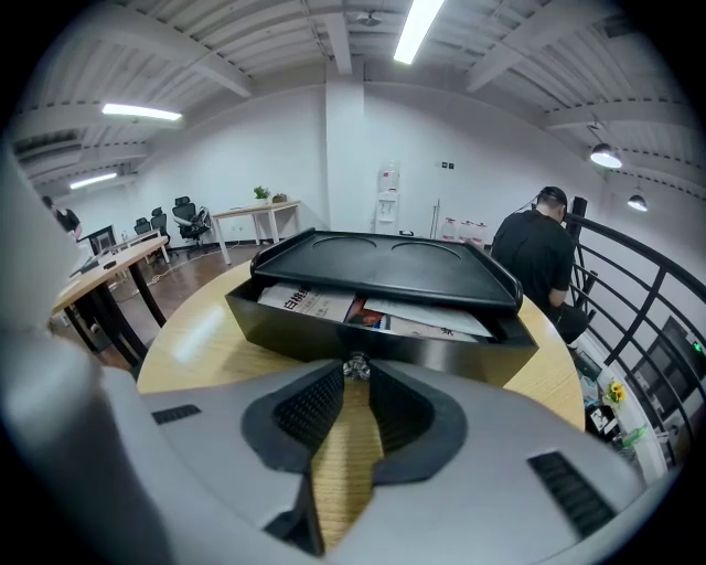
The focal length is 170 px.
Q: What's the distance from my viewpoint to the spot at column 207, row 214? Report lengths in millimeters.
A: Approx. 2624 mm
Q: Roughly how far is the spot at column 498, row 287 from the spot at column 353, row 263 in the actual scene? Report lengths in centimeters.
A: Approx. 13.9 cm
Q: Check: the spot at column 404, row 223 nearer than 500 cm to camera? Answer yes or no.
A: Yes
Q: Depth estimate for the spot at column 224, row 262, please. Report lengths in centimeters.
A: Approx. 220.1 cm
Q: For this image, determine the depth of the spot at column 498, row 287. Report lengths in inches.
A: Approx. 5.0 in
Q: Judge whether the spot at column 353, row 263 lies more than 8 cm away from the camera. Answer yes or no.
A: Yes
